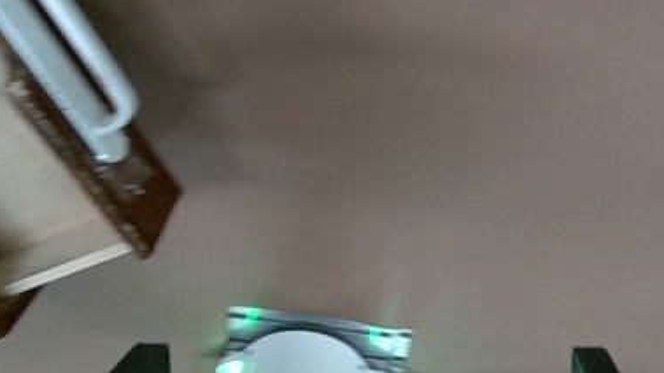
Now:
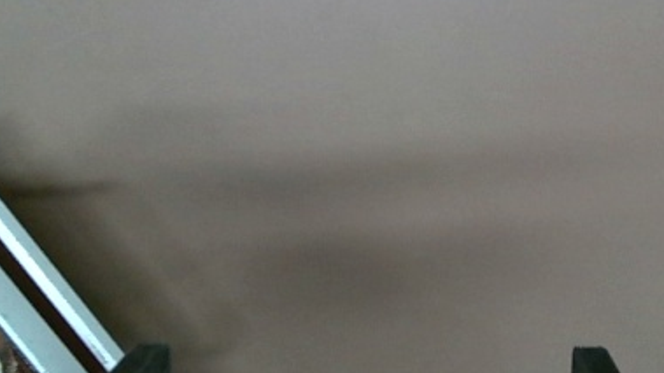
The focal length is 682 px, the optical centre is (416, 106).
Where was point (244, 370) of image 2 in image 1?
[234, 105]
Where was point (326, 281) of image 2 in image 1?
[324, 41]
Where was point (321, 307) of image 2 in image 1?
[315, 64]
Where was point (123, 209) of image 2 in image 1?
out of view
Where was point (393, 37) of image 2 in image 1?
out of view
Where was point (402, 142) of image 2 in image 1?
out of view
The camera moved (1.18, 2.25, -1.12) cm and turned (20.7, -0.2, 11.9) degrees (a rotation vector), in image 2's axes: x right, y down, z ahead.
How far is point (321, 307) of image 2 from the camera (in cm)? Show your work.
Same point in image 1: (315, 64)
Lens distortion: small
Without the rotation = (315, 64) rotated by (-20.7, 0.2, -11.9) degrees = (332, 338)
Parallax in y = 338 − 307 = 31 px
Pixels from centre = 338 − 106 = 232 px
Depth = (focal length × move down − pixels from centre × move ahead) / parallax = (682 × 2.25 − 232 × (-1.12)) / 31 = (1534.5 − (-259.84)) / 31 = 1794.34 / 31 = 57.9 cm
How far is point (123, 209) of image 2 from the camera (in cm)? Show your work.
Same point in image 1: out of view, so can't triangulate
Depth ≈ 56.3 cm
